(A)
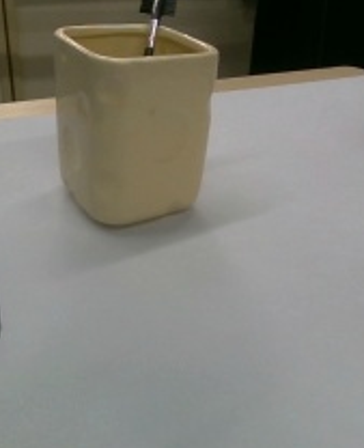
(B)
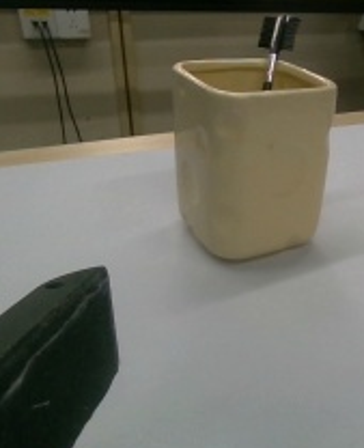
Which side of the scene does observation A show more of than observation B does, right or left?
right
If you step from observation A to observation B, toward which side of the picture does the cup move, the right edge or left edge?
right edge
